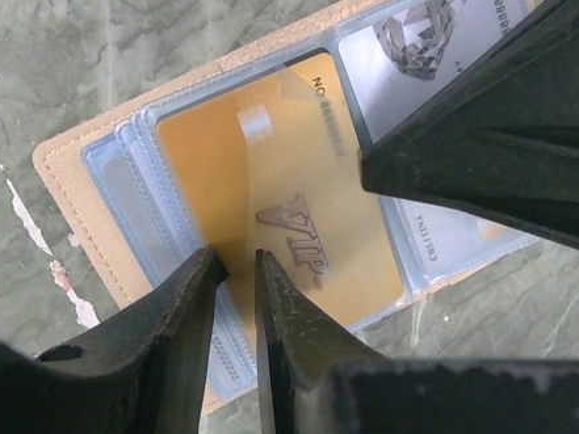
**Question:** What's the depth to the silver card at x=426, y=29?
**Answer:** 16.2 cm.

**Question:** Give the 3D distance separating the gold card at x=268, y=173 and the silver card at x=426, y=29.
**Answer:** 6.9 cm.

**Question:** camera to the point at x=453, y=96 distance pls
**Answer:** 13.1 cm.

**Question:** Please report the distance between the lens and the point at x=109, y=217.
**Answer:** 15.0 cm.

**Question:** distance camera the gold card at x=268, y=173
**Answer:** 15.0 cm.

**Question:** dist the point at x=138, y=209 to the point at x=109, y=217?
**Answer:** 0.9 cm.

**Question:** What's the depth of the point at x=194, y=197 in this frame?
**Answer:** 15.1 cm.

